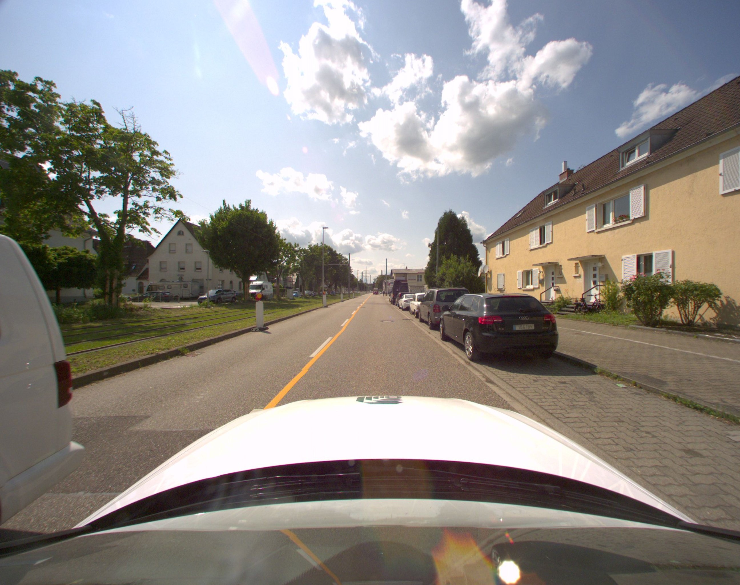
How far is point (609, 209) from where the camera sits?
13805 millimetres

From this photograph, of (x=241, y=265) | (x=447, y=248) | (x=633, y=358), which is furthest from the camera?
(x=447, y=248)

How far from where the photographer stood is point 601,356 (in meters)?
5.64

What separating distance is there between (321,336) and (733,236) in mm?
13645

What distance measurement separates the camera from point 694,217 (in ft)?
32.2

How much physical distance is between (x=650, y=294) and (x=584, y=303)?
4.50 m

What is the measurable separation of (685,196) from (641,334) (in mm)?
6203

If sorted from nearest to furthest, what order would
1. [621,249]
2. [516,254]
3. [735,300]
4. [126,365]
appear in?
[126,365] < [735,300] < [621,249] < [516,254]

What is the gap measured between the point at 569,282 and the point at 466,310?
13387 millimetres

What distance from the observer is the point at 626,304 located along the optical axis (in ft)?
31.5

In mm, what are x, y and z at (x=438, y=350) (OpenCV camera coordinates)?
(1657, 1520, 7187)

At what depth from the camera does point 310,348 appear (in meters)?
7.65

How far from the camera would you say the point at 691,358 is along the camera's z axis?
5.33 meters

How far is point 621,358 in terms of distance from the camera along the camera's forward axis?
17.9ft

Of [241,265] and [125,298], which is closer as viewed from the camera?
[125,298]

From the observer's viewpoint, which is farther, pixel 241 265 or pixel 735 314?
pixel 241 265

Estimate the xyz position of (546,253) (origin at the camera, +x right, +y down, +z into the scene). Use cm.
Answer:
(1128, -244, 1825)

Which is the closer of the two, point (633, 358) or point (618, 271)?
point (633, 358)

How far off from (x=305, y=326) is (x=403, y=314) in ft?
26.2

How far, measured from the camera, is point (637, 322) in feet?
33.4

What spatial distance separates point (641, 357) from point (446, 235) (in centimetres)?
3618

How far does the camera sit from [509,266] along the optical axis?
23225 mm

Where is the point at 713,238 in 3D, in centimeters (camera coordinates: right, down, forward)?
(1129, -171, 924)
